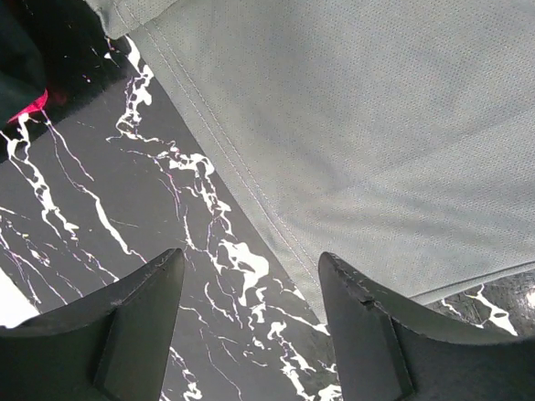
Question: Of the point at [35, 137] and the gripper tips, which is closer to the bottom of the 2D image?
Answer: The gripper tips

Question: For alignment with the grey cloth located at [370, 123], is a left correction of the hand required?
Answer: No

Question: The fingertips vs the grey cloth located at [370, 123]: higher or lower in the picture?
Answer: Lower

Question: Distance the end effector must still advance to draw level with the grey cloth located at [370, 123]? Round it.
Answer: 8cm

